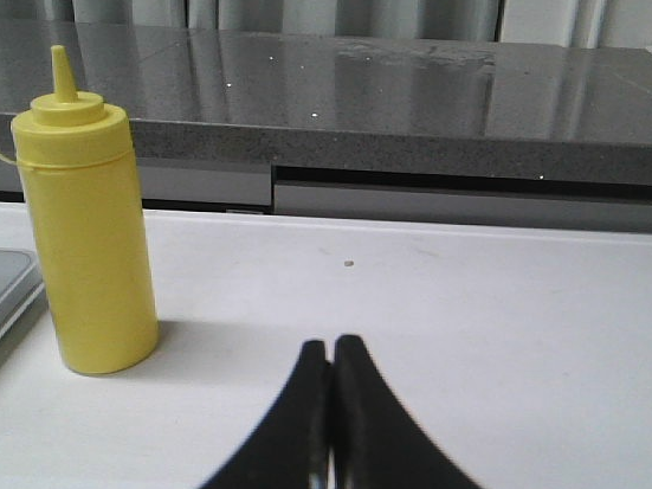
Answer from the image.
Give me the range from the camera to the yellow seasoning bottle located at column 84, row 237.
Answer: It's 327 mm away.
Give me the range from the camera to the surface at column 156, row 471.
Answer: It's 316 mm away.
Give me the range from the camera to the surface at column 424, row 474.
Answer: It's 71 mm away.
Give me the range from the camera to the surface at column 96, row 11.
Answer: It's 1116 mm away.
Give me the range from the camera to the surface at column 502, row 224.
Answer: It's 606 mm away.
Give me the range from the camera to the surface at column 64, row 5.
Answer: It's 1117 mm away.
